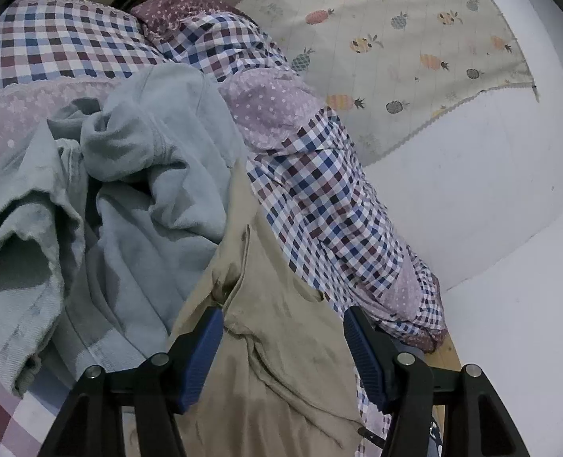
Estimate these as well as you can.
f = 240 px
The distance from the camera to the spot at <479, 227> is 1156 mm.
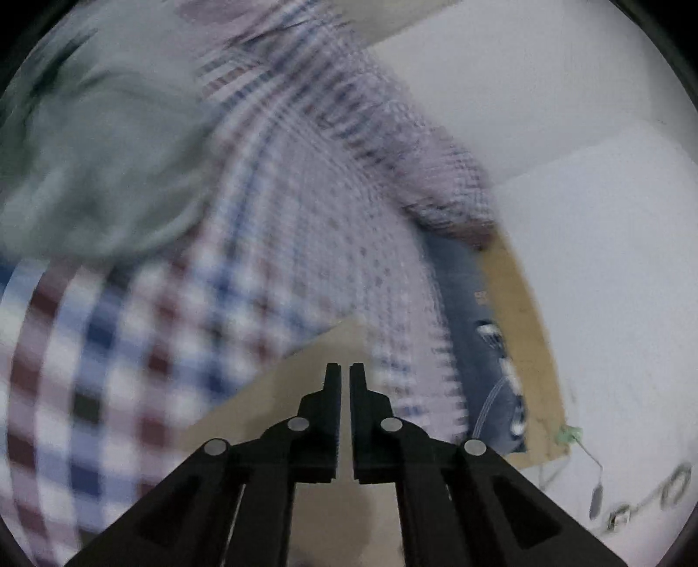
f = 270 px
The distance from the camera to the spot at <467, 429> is 715 mm.
